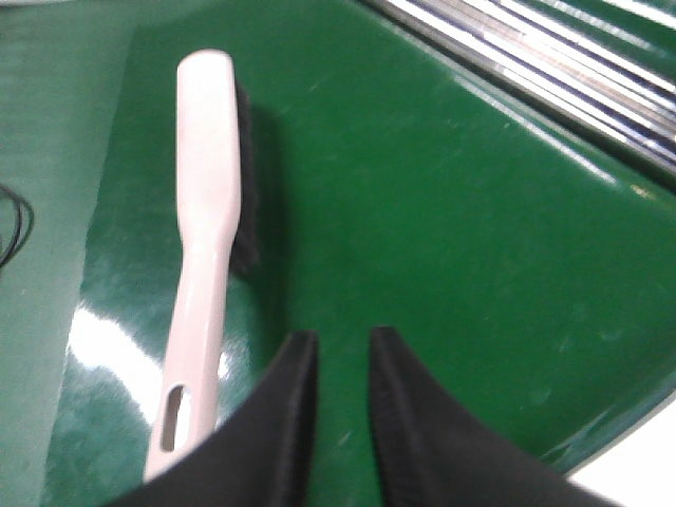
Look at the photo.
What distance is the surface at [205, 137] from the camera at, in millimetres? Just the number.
316

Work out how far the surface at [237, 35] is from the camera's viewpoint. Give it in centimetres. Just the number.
44.0

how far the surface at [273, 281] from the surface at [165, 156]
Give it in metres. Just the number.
0.135

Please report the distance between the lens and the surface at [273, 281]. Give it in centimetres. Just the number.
32.7

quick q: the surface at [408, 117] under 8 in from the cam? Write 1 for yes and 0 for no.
0

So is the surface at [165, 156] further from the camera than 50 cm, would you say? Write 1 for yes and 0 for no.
0

